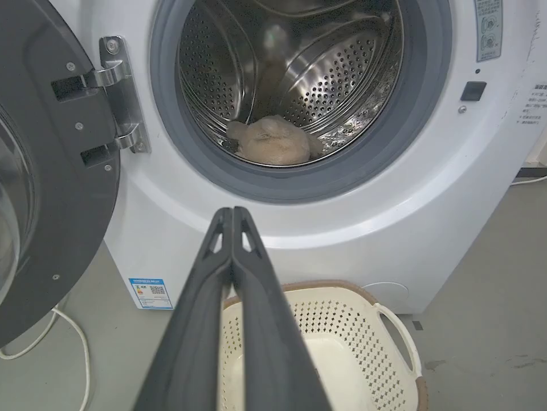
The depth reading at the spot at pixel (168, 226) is 42.9cm.
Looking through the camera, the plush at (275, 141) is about 51.8cm away.
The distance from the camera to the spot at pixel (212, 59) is 61.8cm.
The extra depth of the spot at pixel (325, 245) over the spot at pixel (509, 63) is 15.1cm.
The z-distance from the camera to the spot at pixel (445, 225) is 44.6cm.
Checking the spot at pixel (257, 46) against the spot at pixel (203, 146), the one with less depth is the spot at pixel (203, 146).
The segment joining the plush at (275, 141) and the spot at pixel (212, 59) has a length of 28.0cm.
